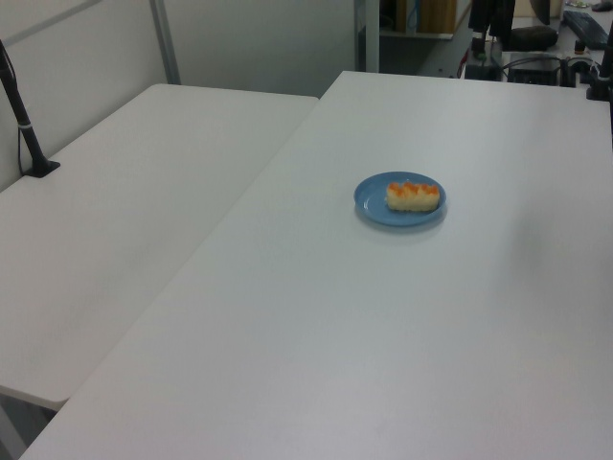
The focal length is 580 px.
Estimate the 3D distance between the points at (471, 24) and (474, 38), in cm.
3.4
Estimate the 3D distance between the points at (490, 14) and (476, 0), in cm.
4.5
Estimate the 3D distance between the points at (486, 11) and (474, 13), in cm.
1.9
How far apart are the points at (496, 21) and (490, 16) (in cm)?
9.4
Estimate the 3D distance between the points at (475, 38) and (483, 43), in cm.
1.7
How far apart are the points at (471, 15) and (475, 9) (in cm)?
1.2
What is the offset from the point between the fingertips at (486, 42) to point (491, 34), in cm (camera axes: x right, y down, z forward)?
2.0, -2.6, 2.9
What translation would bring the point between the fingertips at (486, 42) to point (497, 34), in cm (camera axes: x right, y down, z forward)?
2.9, -2.2, 2.4
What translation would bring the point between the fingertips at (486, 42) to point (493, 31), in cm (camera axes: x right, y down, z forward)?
2.2, -2.9, 2.4
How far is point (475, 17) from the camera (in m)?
1.022
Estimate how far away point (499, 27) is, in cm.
109.6
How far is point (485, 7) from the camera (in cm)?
98.0
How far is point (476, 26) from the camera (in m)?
1.002
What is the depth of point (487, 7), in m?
0.982
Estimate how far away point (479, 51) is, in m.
1.046
